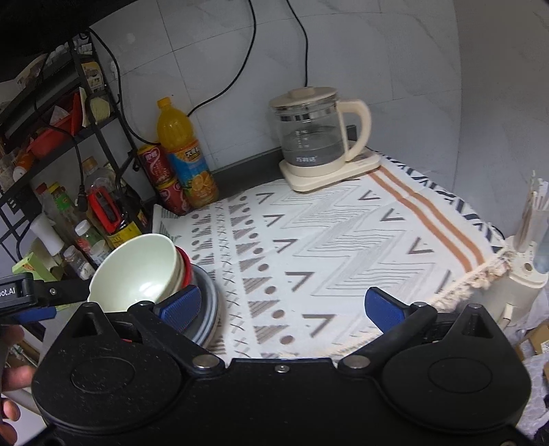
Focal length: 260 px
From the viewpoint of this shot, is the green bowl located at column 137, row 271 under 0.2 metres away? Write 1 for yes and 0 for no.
0
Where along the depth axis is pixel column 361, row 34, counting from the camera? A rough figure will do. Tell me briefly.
0.54 metres from the camera.
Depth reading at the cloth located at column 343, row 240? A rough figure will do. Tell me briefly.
Maybe 0.42 metres.
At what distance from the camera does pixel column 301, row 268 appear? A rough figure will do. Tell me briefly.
0.40 metres from the camera.
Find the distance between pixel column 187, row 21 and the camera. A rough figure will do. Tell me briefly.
Looks like 0.41 metres.
